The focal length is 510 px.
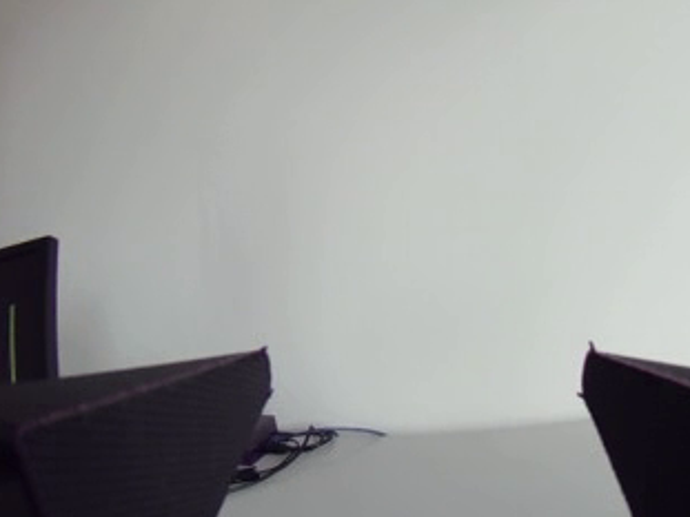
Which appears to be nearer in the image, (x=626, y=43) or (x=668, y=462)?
(x=668, y=462)

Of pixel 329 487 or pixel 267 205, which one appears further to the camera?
pixel 267 205

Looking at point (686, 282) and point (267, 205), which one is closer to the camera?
point (686, 282)

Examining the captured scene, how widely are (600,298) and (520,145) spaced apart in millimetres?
283

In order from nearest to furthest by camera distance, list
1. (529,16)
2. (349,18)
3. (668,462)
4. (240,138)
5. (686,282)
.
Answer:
(668,462)
(686,282)
(529,16)
(349,18)
(240,138)

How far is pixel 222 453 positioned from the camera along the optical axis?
0.091 meters

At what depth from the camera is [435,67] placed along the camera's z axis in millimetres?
801

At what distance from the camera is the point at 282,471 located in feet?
2.587

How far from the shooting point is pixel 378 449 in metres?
0.823

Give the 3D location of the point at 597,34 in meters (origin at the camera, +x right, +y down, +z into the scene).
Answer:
(0.410, -0.372, 0.699)

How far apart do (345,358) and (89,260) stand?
0.678 meters

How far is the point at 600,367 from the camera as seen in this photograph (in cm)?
9.4

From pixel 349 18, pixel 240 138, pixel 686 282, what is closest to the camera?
pixel 686 282

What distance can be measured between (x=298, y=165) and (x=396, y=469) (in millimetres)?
546

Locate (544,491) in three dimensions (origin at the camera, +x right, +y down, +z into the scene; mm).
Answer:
(248, 308, 569)

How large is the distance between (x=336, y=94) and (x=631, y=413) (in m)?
0.853

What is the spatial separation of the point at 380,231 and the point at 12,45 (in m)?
1.331

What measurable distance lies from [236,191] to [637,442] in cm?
92.7

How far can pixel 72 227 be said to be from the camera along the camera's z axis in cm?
113.4

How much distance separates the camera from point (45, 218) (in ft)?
3.863

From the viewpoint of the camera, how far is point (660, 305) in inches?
27.57

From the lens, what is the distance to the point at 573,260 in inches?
29.46

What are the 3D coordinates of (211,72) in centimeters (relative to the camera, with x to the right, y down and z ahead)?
(-28.1, -37.2, 95.7)
